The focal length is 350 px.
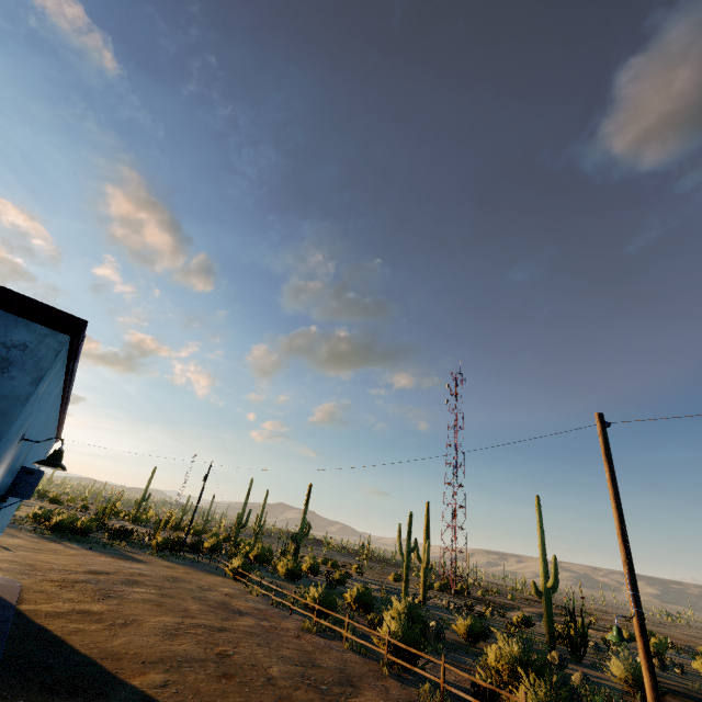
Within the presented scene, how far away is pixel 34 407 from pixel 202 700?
6.58 metres

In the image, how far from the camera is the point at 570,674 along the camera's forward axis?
1997 cm

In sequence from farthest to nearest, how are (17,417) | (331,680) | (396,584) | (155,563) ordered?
(396,584)
(155,563)
(331,680)
(17,417)

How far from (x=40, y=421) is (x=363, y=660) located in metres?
13.0

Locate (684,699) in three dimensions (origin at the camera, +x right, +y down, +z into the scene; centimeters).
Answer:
(1952, 2036, 2052)

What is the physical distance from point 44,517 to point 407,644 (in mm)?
37025

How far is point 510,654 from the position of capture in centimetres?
1212

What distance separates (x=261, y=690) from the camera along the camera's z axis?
789 centimetres

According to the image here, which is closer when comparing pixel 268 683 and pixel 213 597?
pixel 268 683

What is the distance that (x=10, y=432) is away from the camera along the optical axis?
4219 mm

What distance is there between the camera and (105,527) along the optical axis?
135ft

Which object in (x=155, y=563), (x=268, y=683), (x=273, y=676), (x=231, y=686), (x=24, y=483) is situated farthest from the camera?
(x=155, y=563)

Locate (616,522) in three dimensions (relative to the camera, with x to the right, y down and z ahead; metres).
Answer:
(6.32, 4.08, 8.34)

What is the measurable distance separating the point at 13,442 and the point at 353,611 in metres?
25.1

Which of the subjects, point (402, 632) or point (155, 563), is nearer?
point (402, 632)

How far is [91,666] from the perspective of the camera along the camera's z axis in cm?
748

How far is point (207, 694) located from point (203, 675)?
3.41 ft

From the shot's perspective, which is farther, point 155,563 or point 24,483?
point 155,563

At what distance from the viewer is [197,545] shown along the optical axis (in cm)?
3788

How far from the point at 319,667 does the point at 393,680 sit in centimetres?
246

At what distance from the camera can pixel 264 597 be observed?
72.0 ft

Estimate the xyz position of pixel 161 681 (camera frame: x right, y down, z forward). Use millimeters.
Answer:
(-3948, 6901, 7324)

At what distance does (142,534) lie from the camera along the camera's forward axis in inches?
1624
